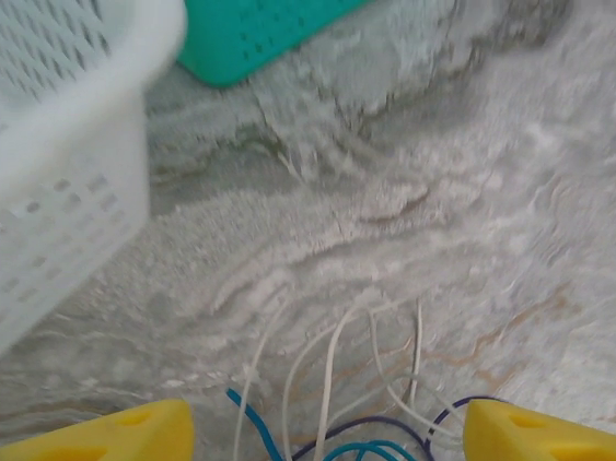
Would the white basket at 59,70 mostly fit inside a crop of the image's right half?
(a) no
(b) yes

(a)

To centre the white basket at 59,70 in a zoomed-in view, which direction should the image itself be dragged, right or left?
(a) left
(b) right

(b)

